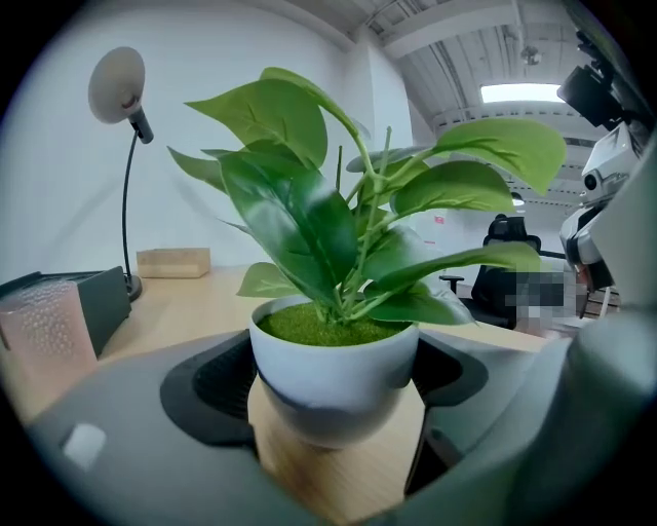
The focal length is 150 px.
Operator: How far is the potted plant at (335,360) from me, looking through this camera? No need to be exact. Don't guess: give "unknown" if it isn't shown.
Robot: 2 inches
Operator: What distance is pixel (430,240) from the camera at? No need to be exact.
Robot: 47 inches
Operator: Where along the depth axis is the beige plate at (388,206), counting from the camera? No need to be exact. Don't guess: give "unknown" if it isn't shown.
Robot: unknown
